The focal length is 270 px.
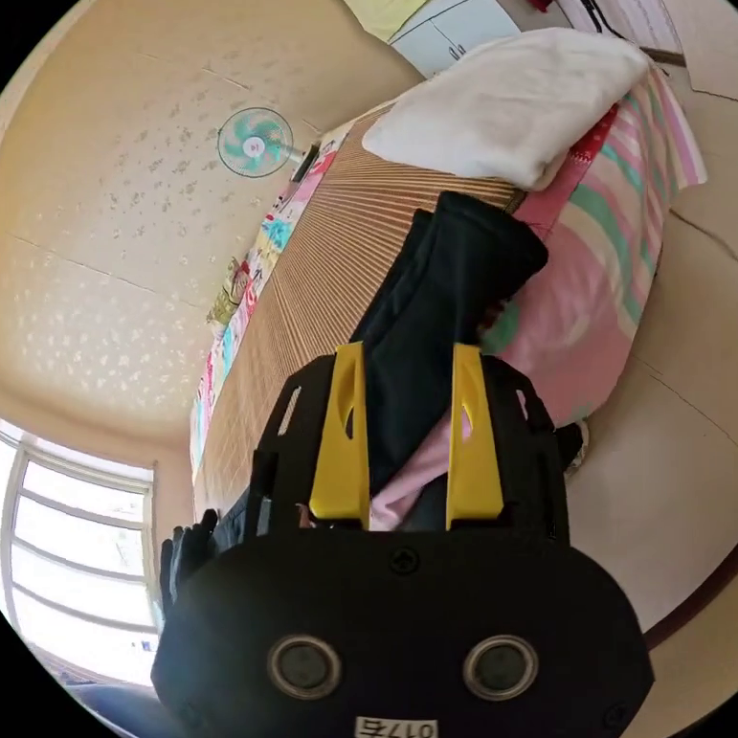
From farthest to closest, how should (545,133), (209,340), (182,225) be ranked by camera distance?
(209,340) → (182,225) → (545,133)

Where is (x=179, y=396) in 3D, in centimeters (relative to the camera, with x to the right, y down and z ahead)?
(-148.3, 23.0, 182.1)

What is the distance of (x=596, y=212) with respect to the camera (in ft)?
0.532

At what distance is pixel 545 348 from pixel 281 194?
1.611 metres

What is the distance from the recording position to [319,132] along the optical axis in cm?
115.6

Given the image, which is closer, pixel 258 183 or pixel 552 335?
pixel 552 335

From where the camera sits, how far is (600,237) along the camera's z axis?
0.555ft

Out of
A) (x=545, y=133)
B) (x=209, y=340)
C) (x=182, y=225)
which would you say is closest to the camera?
(x=545, y=133)

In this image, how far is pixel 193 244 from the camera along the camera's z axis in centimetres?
131.1

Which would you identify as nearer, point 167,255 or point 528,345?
point 528,345

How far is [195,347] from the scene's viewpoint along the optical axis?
168.0 cm

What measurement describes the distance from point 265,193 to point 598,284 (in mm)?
1680

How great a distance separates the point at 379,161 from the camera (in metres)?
0.472

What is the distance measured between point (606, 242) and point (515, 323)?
5.10 inches

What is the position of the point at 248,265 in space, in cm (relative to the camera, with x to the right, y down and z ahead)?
(-71.4, -58.4, 141.4)

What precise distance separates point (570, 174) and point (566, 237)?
71 millimetres

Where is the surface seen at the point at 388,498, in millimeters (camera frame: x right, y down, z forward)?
(18, 142, 276)

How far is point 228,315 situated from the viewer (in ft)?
4.571

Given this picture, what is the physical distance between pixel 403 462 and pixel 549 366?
0.175 metres

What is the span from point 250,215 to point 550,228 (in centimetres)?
165.1

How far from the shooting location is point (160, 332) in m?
1.508

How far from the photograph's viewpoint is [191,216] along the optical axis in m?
1.212
